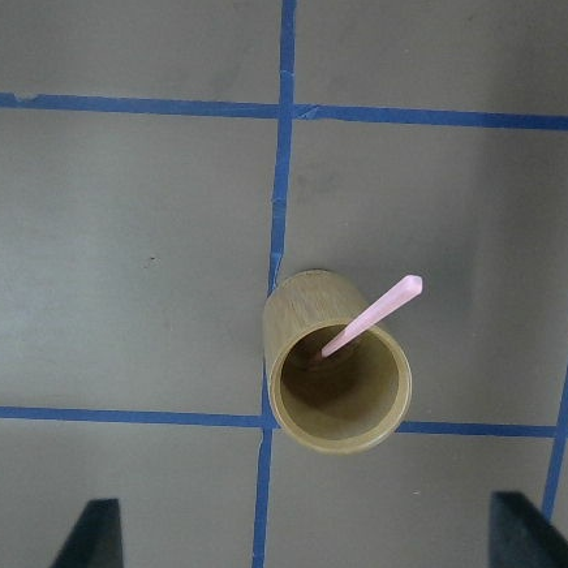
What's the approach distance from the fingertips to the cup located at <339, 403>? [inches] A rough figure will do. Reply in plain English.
Measured along the approach axis, the fingertips are short of the cup located at <339, 403> by 9 inches.
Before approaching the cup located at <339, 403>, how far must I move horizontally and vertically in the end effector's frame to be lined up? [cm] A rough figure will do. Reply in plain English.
In the gripper's own frame, pointing the fingers straight at the cup located at <339, 403> calls for a shift of 4 centimeters right and 4 centimeters down.
